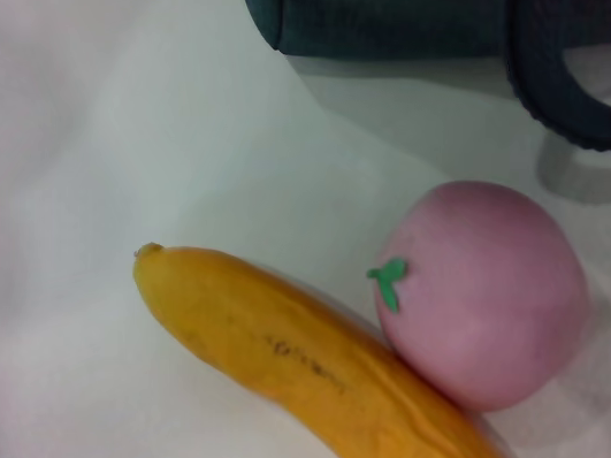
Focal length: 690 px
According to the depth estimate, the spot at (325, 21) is 23 cm from the camera.
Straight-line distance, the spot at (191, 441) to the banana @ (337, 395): 6 cm.
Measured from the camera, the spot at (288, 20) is 23 cm away.
